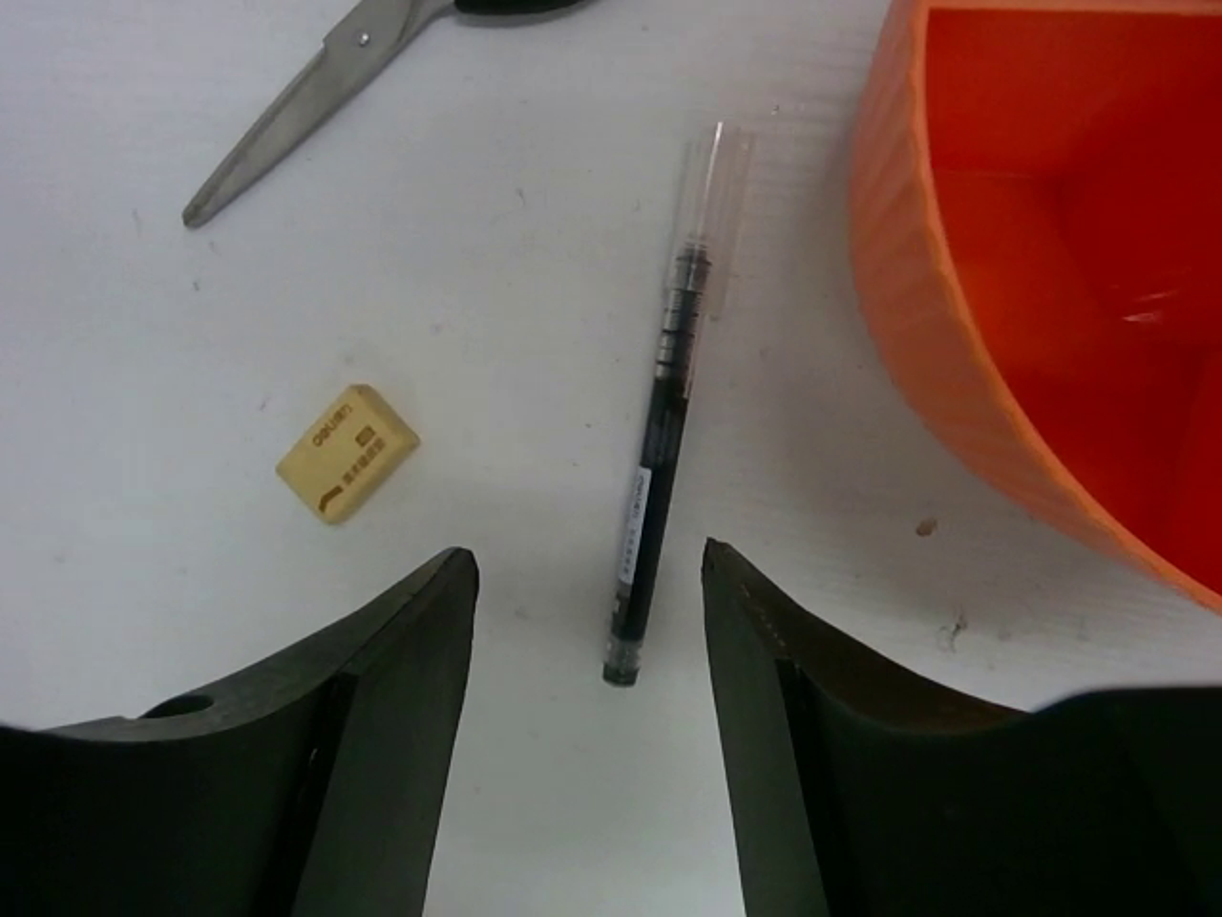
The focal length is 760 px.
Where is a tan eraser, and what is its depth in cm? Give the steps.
Position in the image: (358, 440)
Edges: (302, 500), (391, 407)
Size in pixels = sqrt((391 - 302)**2 + (500 - 407)**2) = 129 px
Real size ~ 3.4 cm
Depth = focal length * real size / size in pixels = 760 * 3.4 / 129 = 20.0 cm
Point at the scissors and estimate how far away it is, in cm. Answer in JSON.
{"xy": [371, 37], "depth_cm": 19.2}
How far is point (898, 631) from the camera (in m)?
0.189
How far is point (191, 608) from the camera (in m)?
0.222
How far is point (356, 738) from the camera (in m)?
0.080
